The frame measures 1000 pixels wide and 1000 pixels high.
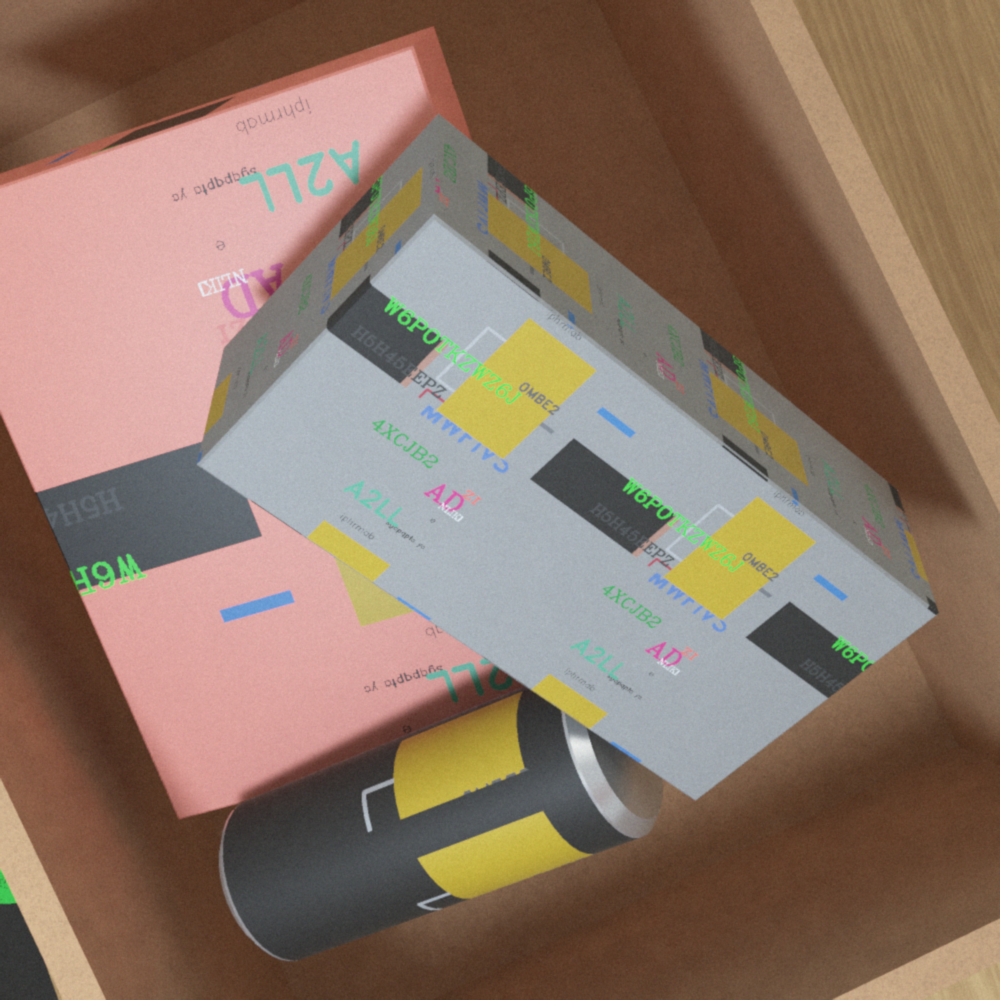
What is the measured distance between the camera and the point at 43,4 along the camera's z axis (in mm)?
595

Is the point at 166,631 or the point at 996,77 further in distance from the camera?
the point at 996,77

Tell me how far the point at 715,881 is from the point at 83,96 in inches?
15.33

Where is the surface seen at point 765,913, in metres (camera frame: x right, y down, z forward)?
(0.090, 0.139, 0.603)

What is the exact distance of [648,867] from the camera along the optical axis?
0.71m

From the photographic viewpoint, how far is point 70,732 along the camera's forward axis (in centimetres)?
57.6

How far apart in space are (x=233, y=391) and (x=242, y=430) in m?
0.02

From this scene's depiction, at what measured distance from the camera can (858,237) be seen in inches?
19.67

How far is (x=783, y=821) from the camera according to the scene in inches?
27.80

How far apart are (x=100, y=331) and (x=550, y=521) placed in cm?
15.9

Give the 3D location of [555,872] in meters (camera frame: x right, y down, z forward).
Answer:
(0.022, 0.147, 0.706)

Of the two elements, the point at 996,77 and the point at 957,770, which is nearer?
the point at 957,770

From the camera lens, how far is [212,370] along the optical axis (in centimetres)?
52.9

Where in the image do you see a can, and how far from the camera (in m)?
(428,824), 0.517 m

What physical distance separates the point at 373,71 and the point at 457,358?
112mm

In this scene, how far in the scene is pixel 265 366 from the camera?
44.7cm

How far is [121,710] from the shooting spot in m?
0.65

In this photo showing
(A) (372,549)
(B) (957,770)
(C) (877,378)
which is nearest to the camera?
(A) (372,549)
